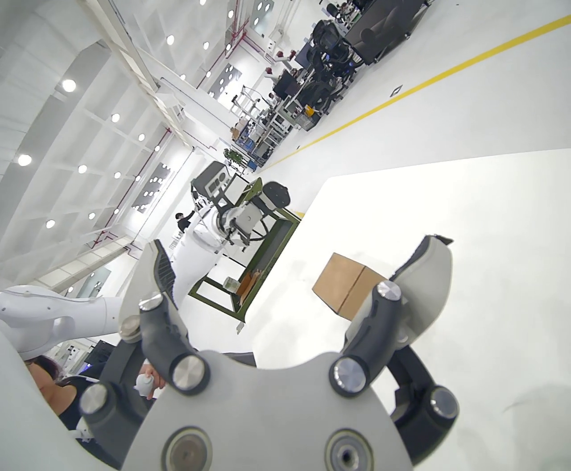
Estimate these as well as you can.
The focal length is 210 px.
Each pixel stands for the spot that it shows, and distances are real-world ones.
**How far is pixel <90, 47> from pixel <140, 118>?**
1.75 metres

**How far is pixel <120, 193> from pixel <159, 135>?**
1.77 metres

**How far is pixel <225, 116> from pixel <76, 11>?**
2.56 metres

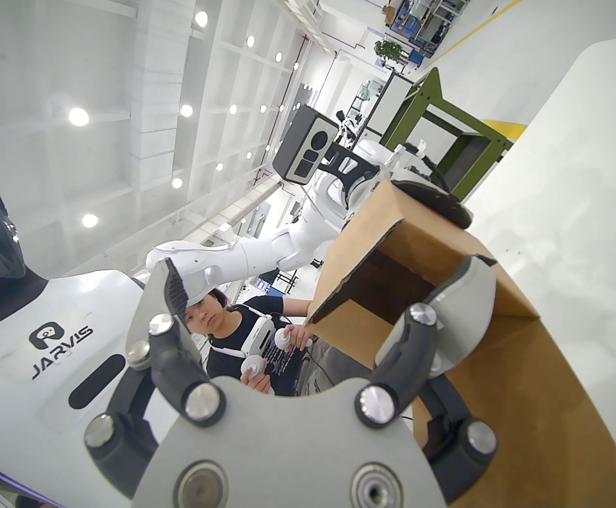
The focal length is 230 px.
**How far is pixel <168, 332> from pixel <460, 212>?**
0.17 metres

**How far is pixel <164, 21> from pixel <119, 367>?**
4.52 metres

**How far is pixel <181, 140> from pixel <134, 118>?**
0.85 metres

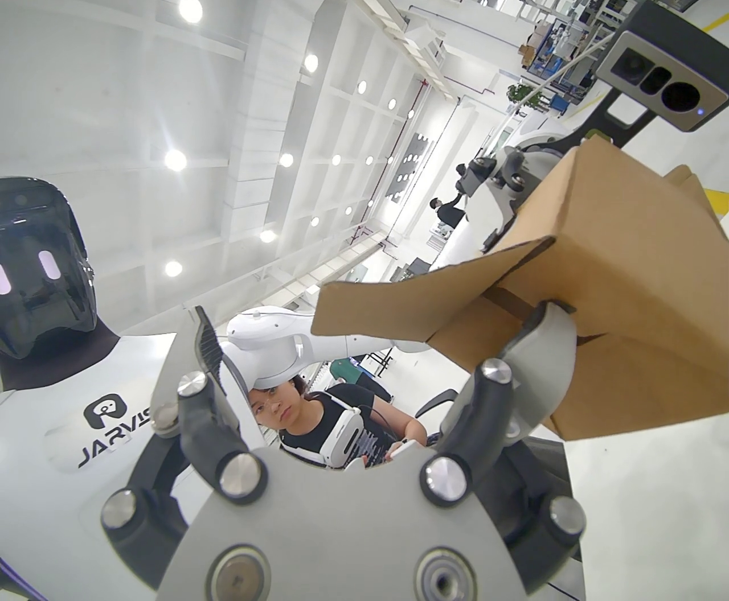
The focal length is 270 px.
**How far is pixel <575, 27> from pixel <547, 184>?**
3.68 metres

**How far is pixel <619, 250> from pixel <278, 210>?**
5.05 metres

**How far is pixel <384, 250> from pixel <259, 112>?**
3.51 metres

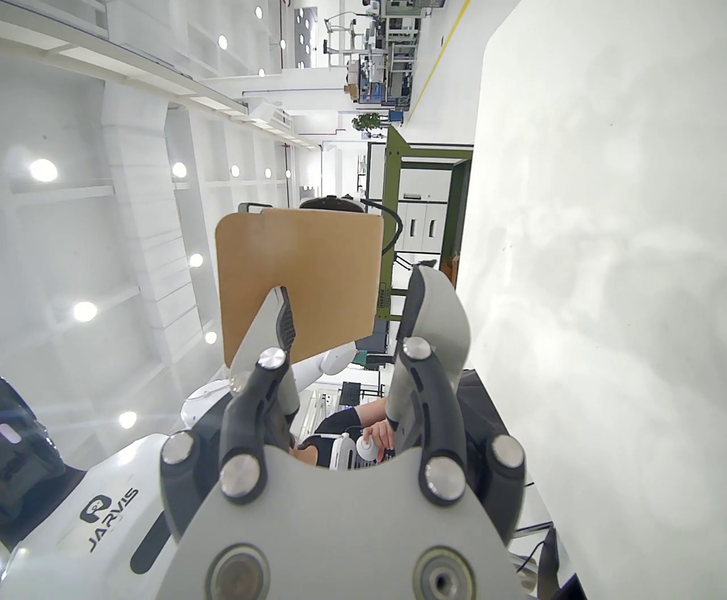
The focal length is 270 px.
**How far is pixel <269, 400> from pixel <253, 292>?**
0.07 metres

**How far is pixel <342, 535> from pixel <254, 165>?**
5.98 metres

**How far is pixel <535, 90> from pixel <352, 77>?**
3.81 metres

